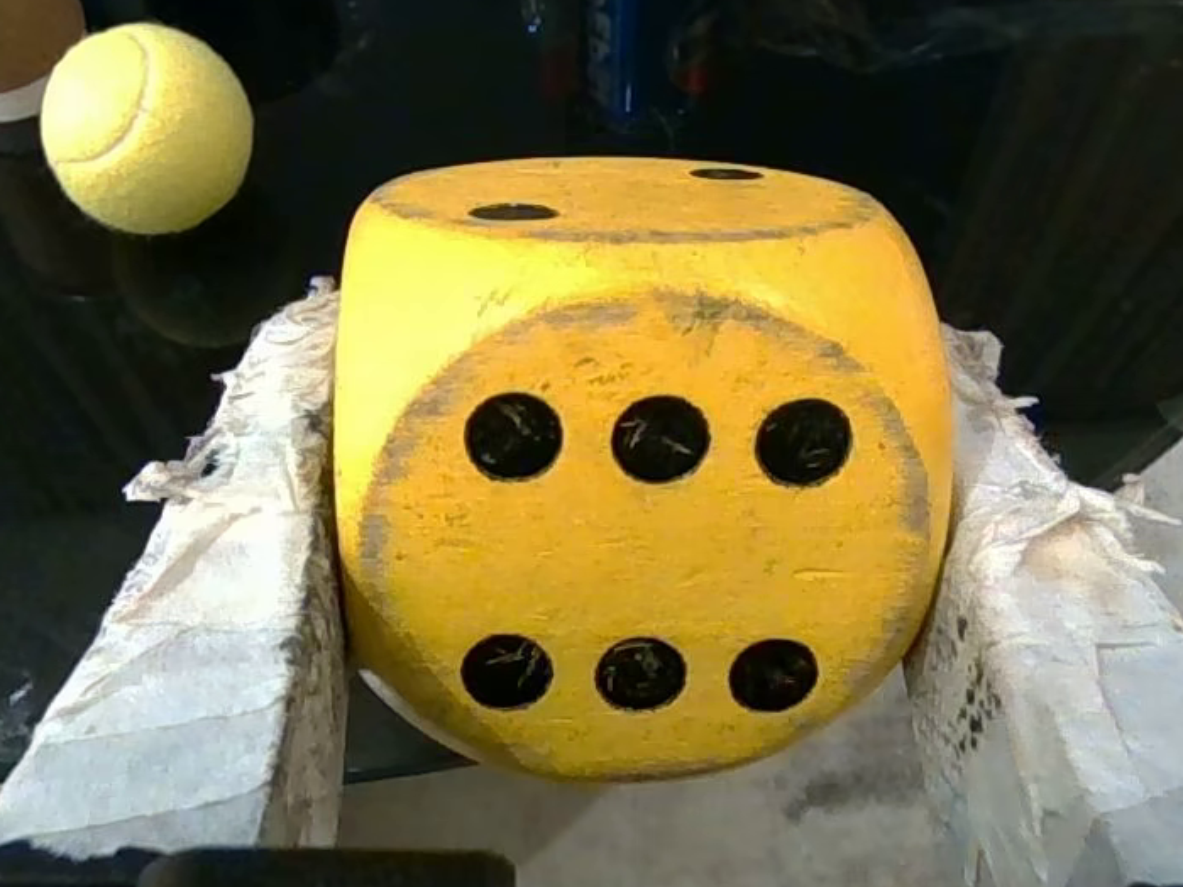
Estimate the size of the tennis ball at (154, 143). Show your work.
Real size ~ 6.3 cm
Endpoints: (99, 32), (194, 223)
Size in the image = sqrt((194 - 99)**2 + (223 - 32)**2) = 213 px
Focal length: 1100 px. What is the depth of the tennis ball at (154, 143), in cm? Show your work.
Depth = focal length * real size / size in the image = 1100 * 6.3 / 213 = 32.5 cm
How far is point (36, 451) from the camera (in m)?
0.328
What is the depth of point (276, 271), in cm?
36.1
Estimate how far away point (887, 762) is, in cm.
68.3
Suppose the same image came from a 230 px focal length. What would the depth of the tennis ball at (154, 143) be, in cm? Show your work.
Depth = focal length * real size / size in the image = 230 * 6.3 / 213 = 6.8 cm
